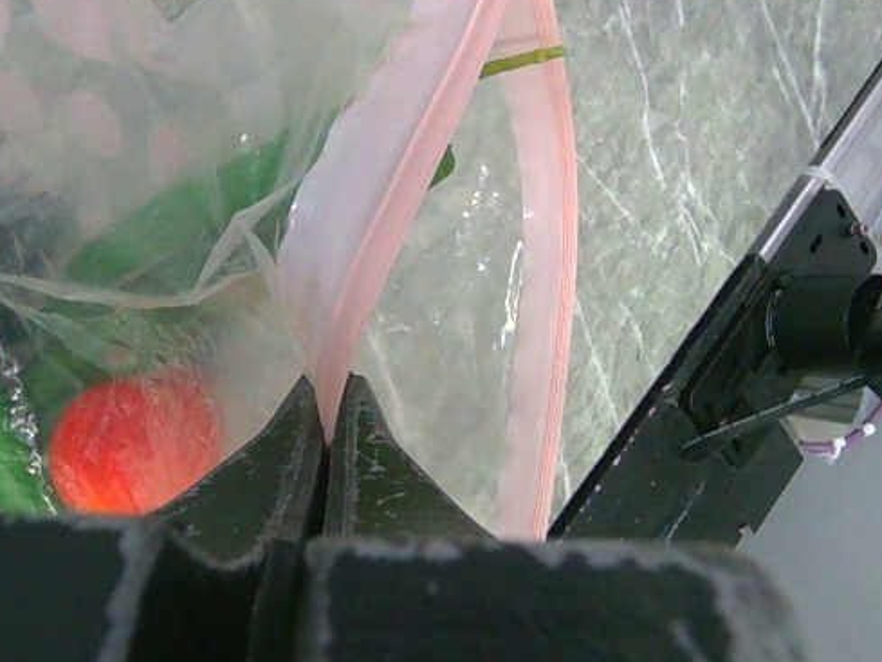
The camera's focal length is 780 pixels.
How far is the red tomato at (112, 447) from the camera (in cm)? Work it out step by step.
Real size ≈ 6.1 cm
Edge pixels: (49, 457), (218, 432)
Apparent size = sqrt((218 - 49)^2 + (457 - 432)^2) = 171 px
Depth = focal length * real size / apparent size = 780 * 6.1 / 171 = 27.8 cm
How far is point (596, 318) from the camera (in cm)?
45.5
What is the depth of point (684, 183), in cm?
48.5
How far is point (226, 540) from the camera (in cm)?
7.3
